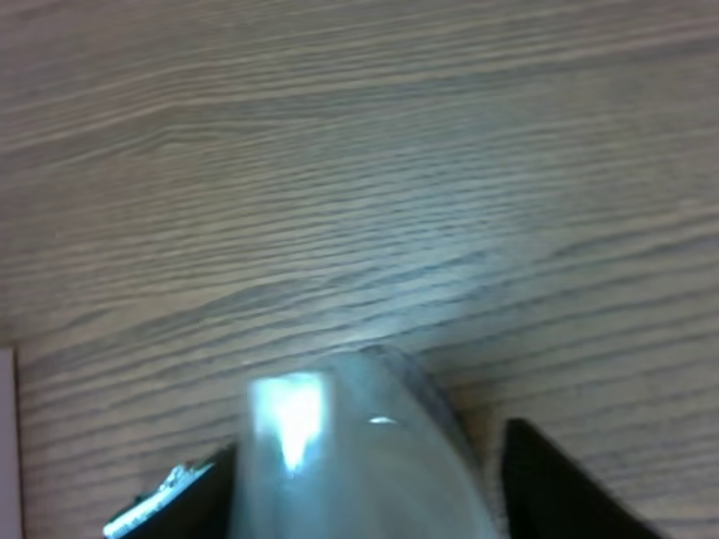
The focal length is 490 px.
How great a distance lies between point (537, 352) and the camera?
0.698 ft

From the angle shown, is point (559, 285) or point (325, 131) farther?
point (325, 131)

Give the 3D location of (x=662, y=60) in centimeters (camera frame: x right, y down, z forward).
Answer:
(14.3, -9.9, 22.0)

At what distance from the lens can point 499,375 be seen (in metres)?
0.21

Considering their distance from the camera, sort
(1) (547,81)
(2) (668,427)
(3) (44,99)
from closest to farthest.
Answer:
(2) (668,427), (1) (547,81), (3) (44,99)

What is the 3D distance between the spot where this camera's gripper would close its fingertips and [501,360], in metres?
0.13

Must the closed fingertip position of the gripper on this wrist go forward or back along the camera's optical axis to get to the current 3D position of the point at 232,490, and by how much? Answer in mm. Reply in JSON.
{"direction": "back", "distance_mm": 26}

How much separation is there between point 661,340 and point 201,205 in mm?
226

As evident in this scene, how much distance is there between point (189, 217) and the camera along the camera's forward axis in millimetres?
250

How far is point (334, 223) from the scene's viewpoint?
23.7cm

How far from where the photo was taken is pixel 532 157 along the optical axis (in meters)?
0.22

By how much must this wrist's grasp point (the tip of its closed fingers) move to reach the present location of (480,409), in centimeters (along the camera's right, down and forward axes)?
(4.9, 2.8, 11.9)

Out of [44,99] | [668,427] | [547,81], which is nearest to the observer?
[668,427]

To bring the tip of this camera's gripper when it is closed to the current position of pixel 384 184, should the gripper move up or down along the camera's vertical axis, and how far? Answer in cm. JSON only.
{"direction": "up", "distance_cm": 7.5}

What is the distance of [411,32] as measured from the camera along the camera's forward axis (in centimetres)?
24.4

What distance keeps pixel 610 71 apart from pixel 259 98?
0.17 metres

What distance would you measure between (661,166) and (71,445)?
1.021 feet

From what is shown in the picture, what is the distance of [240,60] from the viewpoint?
0.26 metres

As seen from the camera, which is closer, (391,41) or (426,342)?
(426,342)

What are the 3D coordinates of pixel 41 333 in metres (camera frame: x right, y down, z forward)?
(-0.162, 0.033, 0.256)

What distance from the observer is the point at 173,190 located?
254mm

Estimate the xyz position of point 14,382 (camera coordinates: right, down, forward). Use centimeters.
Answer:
(-17.3, 5.7, 25.2)

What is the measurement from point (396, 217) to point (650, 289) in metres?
0.12

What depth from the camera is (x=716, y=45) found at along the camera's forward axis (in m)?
0.22

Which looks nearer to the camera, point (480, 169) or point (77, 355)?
point (480, 169)

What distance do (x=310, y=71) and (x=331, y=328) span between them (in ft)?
0.43

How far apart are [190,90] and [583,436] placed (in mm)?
256
